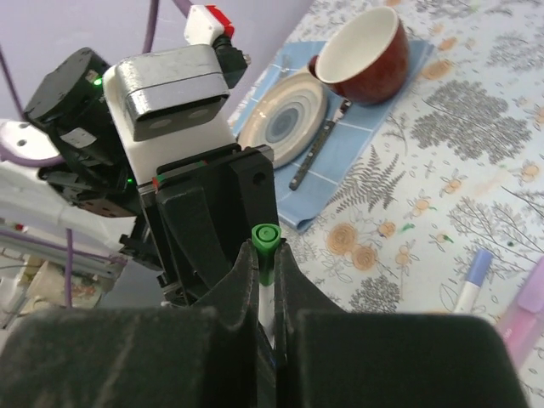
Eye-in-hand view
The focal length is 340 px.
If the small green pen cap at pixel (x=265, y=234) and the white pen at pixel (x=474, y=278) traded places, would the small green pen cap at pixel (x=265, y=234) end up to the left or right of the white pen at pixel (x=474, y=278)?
right
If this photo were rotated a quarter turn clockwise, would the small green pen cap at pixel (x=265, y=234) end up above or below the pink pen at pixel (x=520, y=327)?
above
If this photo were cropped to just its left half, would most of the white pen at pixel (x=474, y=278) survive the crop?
no
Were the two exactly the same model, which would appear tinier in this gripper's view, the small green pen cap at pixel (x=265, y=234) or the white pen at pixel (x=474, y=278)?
the white pen
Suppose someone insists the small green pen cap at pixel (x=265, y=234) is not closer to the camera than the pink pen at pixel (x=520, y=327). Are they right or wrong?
wrong
